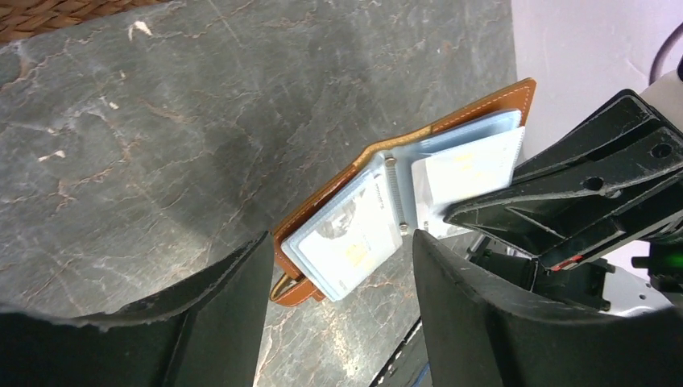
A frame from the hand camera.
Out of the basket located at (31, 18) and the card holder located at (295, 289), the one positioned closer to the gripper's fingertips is the card holder.
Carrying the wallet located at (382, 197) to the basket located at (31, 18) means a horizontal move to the left in the frame.
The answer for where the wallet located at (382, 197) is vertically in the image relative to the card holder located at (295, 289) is up.
